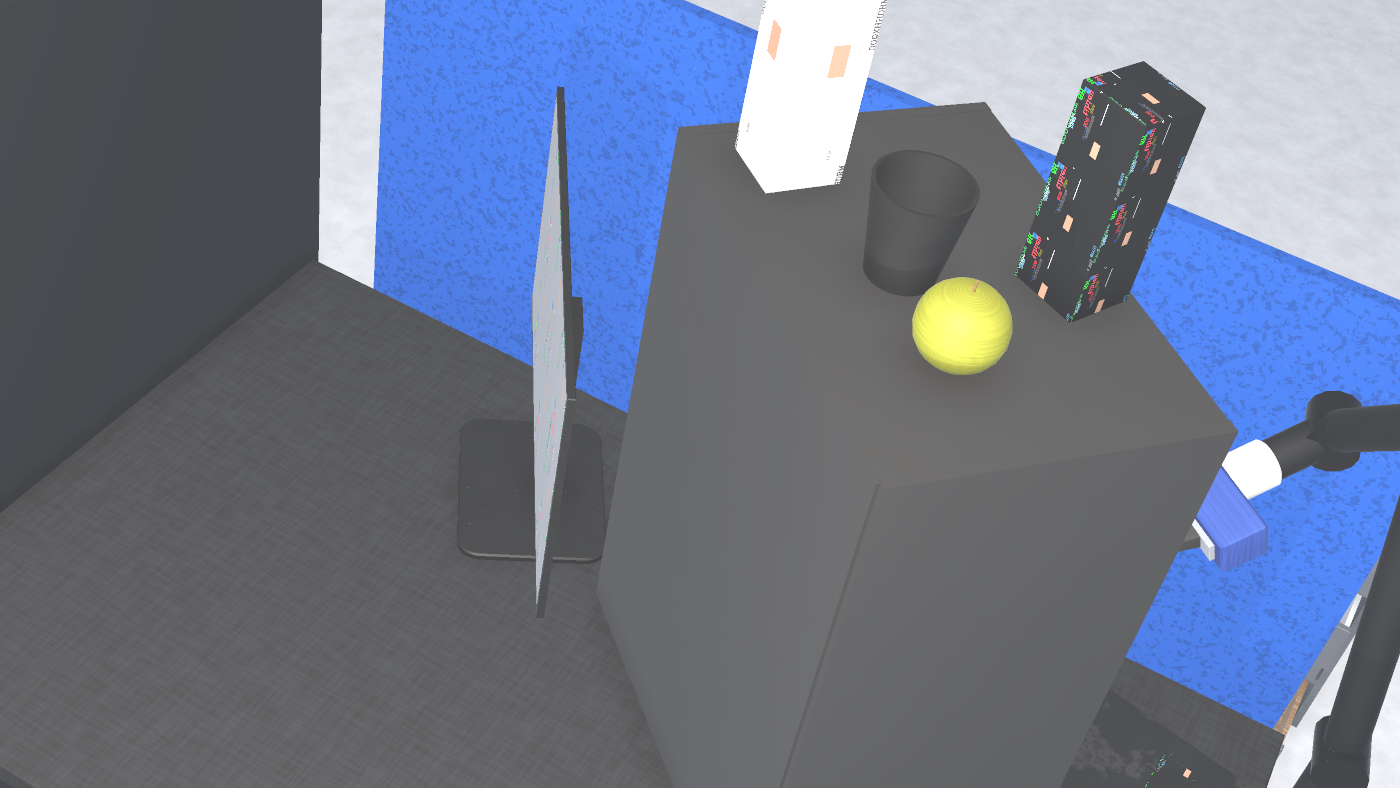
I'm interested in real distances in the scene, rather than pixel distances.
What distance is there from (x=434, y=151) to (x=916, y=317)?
1152 mm

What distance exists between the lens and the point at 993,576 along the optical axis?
1.430 m

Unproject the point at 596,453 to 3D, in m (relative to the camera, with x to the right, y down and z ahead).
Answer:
(-0.124, 0.071, 2.155)

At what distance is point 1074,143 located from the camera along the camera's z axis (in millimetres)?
1406

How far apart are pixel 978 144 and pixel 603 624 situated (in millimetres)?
689

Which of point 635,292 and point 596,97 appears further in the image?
point 635,292

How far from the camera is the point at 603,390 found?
2481 millimetres

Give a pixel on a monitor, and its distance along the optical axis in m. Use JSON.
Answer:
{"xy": [509, 443], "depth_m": 2.145}

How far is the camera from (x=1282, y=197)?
4.326 metres

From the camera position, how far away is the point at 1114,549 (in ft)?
4.805

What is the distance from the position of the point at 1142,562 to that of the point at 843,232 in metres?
0.371

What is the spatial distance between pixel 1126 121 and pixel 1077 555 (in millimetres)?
350

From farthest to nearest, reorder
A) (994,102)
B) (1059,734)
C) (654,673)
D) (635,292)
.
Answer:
(994,102) → (635,292) → (654,673) → (1059,734)

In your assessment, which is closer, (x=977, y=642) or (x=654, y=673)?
(x=977, y=642)

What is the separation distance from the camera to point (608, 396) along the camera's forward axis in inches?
97.77

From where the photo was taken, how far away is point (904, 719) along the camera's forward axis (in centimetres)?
153.9

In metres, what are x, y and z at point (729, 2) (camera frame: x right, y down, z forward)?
(0.075, -0.999, 4.587)

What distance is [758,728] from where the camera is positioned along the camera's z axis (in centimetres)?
158.8
